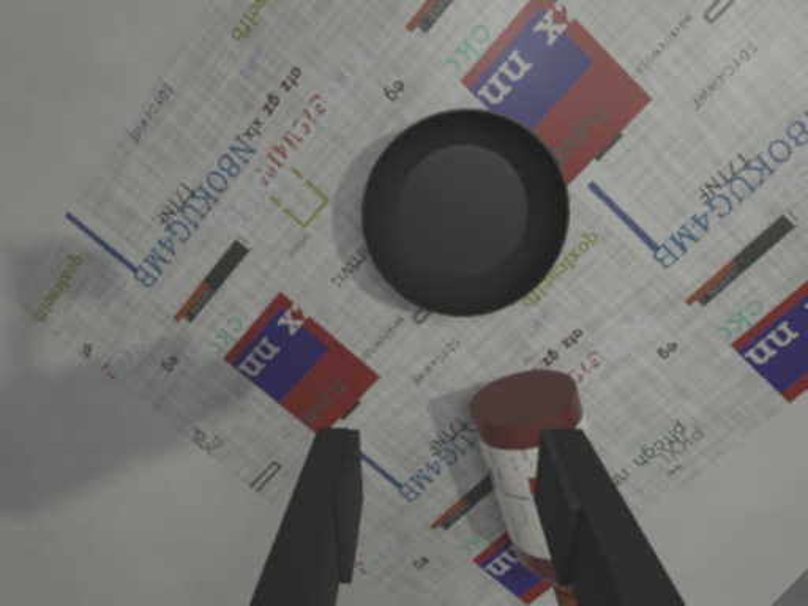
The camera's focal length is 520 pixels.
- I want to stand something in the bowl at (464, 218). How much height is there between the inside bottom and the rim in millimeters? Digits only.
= 26
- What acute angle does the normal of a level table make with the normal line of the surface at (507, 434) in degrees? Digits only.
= 26
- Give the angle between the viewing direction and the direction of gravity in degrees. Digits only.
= 16
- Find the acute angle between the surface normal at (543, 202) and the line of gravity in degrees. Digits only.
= 46
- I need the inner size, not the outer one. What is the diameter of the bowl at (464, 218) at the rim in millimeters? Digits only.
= 102
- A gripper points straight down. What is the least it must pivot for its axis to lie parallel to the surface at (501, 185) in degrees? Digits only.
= 90
